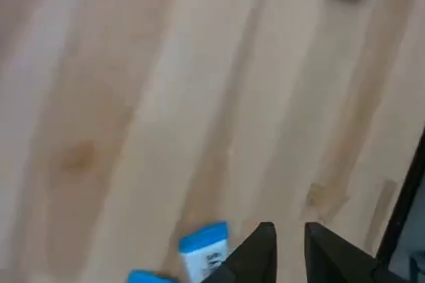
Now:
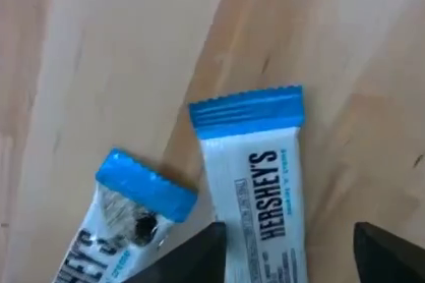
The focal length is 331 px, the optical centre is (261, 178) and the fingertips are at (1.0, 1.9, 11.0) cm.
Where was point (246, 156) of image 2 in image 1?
[205, 257]
